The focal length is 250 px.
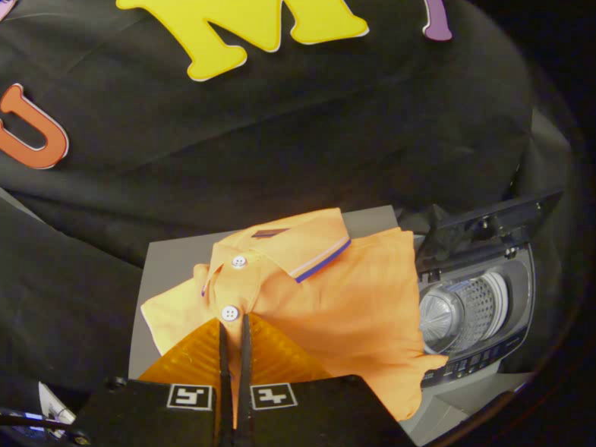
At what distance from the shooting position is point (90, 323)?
1.783 ft

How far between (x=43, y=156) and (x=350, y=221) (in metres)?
0.78

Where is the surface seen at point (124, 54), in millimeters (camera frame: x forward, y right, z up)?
(249, -285, 368)

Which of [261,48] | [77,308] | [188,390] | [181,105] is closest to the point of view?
[188,390]

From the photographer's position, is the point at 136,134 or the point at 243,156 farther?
the point at 243,156

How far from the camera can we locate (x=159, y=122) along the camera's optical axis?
0.43m

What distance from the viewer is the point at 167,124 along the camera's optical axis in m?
0.45

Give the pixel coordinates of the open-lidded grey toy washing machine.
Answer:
[474, 310]

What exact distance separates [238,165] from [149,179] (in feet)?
0.84

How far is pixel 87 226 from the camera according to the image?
2.177ft

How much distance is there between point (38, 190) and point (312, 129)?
0.89 metres

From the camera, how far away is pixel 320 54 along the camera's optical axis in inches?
14.52

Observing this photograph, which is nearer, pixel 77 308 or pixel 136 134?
pixel 136 134

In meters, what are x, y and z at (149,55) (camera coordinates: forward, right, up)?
(0.277, -0.239, 0.360)

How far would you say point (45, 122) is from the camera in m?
0.29

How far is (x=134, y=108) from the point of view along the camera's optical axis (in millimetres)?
376

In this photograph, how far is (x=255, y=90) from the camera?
426mm

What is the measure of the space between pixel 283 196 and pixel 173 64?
0.53 m
